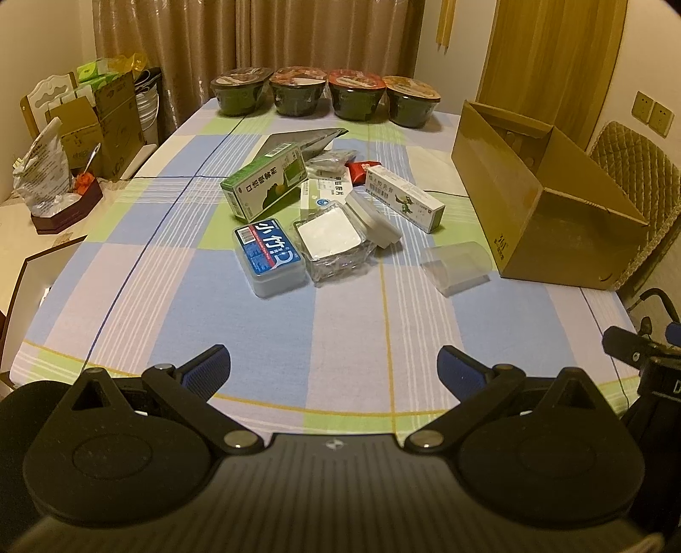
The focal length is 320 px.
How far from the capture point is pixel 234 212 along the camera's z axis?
15.35 inches

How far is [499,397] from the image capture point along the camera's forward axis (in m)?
0.072

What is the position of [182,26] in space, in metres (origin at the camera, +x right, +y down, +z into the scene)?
(-0.841, -1.354, 1.208)

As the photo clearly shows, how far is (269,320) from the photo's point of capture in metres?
0.296

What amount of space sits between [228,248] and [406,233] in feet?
0.743

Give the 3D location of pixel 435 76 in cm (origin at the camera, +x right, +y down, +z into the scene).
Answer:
(44.8, -86.3, 116.7)

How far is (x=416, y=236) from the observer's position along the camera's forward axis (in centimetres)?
40.6

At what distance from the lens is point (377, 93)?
2.026ft

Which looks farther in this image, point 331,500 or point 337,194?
point 337,194

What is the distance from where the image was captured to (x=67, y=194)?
2.615 ft

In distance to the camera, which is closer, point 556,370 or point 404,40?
point 556,370

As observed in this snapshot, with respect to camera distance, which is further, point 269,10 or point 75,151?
point 269,10

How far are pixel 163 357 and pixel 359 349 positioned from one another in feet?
0.599

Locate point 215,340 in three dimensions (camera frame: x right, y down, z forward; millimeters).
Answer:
(-110, 65, 274)

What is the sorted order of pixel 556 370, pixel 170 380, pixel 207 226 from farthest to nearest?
pixel 207 226
pixel 556 370
pixel 170 380

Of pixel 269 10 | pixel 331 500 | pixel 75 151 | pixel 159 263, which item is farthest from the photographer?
pixel 269 10

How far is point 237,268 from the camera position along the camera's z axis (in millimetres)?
340

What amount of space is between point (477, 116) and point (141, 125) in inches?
58.78

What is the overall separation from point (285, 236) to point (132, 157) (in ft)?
4.087

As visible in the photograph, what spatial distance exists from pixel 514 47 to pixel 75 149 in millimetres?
1632

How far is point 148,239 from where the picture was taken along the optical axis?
358 millimetres

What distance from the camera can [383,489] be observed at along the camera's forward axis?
1.80 inches

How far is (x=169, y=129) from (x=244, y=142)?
4.099 ft
